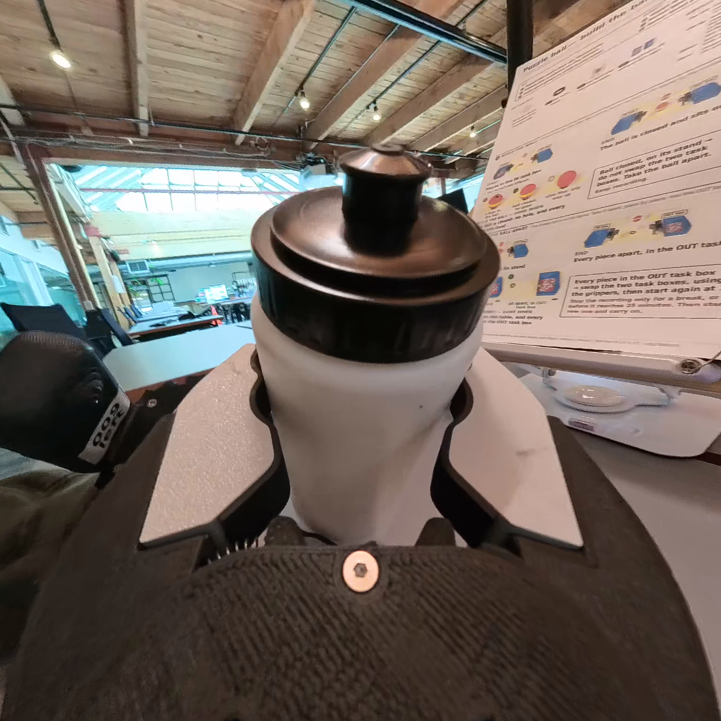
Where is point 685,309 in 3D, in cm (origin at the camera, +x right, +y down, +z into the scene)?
(26.5, -4.1, 24.6)

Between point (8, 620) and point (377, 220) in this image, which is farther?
point (8, 620)

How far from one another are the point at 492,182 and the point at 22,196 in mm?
7258

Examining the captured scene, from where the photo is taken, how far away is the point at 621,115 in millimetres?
320

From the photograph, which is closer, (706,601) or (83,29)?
(706,601)

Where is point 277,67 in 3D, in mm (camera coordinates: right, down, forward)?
(-875, -3103, 3198)

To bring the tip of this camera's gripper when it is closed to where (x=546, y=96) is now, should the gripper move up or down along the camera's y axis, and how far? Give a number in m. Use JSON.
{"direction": "up", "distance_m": 0.345}

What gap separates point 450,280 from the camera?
63mm

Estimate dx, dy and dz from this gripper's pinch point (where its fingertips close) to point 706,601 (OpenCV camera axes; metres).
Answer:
(0.197, 0.145, 0.028)

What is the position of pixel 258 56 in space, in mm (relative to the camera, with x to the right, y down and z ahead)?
(-1132, -3388, 3372)

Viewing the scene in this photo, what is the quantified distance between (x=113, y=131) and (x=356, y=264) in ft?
19.41

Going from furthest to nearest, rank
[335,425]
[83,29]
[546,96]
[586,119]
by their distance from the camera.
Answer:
[83,29], [546,96], [586,119], [335,425]

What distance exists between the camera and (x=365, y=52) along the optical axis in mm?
3589

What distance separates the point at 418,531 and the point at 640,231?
337 millimetres

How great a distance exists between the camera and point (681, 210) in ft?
0.86

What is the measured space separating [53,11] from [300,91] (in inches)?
93.11

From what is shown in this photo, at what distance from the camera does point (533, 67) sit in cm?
43.8

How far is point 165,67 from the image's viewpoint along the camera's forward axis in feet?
10.87

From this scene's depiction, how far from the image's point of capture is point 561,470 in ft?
0.23

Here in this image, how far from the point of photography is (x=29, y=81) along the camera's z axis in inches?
125.89

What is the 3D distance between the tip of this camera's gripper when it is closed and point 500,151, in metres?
0.46

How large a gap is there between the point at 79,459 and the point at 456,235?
7.68 inches

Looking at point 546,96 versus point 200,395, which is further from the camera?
point 546,96

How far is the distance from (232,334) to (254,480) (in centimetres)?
138.2

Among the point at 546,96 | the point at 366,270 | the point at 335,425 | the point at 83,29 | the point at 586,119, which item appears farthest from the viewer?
the point at 83,29

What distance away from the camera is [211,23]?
2.89 metres

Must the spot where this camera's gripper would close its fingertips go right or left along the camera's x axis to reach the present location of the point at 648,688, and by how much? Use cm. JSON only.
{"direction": "right", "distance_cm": 3.9}
